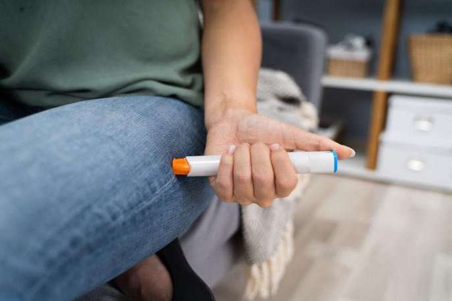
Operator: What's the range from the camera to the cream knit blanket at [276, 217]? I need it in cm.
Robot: 102.1 cm
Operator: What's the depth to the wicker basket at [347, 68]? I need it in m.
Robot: 2.060 m
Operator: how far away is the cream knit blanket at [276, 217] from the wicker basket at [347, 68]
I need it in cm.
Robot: 118.1 cm
